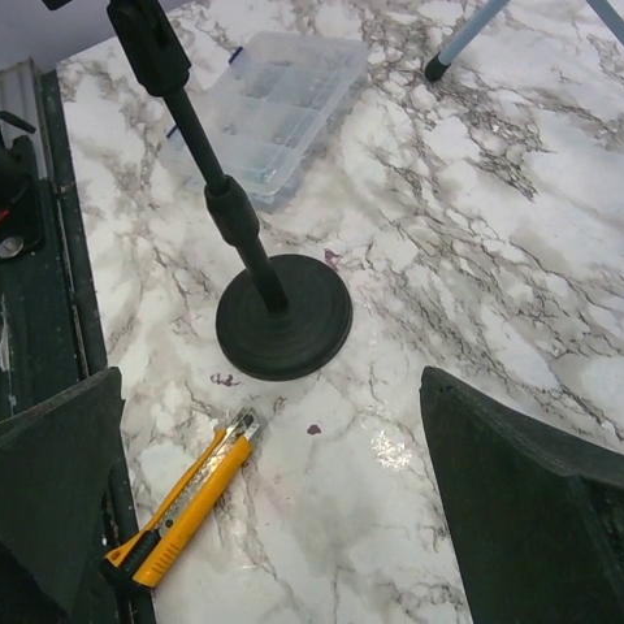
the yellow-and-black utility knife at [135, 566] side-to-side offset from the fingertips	92 mm left
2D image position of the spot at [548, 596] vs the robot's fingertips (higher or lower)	lower
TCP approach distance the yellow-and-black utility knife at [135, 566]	6 mm
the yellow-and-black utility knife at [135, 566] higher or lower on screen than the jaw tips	lower
